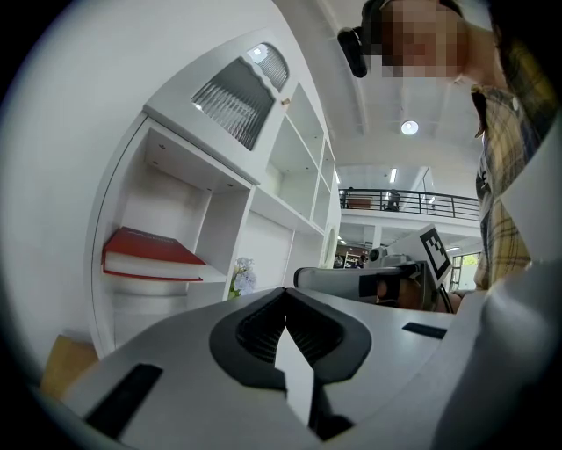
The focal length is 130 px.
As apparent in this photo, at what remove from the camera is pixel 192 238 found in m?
0.430

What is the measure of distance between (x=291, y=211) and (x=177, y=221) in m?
0.413

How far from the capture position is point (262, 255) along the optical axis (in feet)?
2.458

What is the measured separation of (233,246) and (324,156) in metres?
1.001

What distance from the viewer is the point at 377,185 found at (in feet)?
12.840

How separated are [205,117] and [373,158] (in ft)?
15.405

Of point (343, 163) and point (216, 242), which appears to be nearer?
point (216, 242)

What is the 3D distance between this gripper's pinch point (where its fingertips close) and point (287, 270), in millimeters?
886

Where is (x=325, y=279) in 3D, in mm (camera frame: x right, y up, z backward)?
(35, -44, -101)

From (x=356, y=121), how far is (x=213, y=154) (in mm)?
3891

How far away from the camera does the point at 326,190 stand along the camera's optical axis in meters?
0.898

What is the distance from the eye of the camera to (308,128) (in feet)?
2.428

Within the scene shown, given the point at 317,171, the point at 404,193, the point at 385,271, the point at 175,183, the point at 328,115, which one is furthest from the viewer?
the point at 404,193

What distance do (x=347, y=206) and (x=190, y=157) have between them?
4681 mm

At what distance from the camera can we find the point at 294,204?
0.728 meters

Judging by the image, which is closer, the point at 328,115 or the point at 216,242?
the point at 216,242

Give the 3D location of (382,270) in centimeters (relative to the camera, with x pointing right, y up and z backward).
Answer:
(9.1, -4.1, -10.1)

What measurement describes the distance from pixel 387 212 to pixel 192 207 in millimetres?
4735

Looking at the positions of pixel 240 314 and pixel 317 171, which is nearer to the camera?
pixel 240 314

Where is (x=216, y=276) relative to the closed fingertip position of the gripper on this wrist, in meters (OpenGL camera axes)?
(-0.162, -0.067, -0.170)

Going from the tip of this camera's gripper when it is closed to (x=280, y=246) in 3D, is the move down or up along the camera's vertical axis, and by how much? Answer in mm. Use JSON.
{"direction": "down", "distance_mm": 92}

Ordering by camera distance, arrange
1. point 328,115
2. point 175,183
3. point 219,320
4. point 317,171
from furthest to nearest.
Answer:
1. point 328,115
2. point 317,171
3. point 175,183
4. point 219,320

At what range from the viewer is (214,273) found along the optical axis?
0.290 m

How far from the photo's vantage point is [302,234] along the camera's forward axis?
980mm

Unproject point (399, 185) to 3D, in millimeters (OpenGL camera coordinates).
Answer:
(3941, 1356, -3537)

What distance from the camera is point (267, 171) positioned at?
0.711 meters

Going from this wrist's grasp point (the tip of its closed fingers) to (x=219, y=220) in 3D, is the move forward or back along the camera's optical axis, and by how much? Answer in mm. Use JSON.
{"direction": "forward", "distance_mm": 267}
